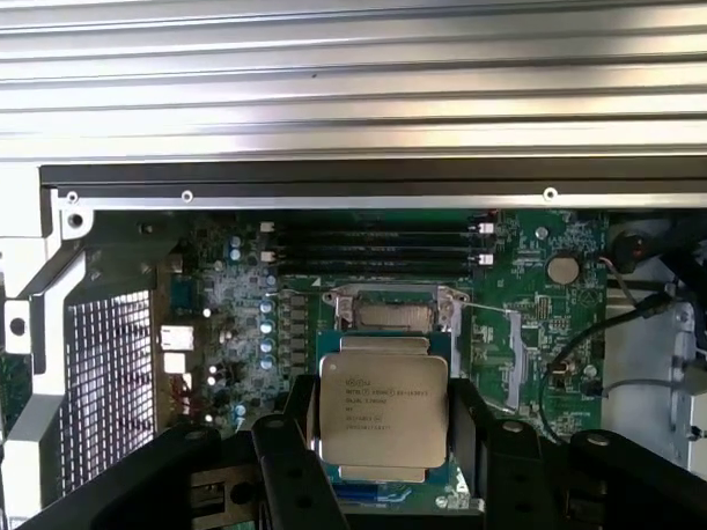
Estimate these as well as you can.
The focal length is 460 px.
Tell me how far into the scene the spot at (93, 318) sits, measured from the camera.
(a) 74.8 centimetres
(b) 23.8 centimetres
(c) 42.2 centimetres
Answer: b
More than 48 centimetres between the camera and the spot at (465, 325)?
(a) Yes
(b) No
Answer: b
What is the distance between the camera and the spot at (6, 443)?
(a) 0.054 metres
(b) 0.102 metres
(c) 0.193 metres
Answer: c
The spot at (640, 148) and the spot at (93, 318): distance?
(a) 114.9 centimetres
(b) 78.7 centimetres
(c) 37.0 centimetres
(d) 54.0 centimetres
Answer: c
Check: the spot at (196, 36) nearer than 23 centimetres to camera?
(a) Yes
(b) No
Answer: b
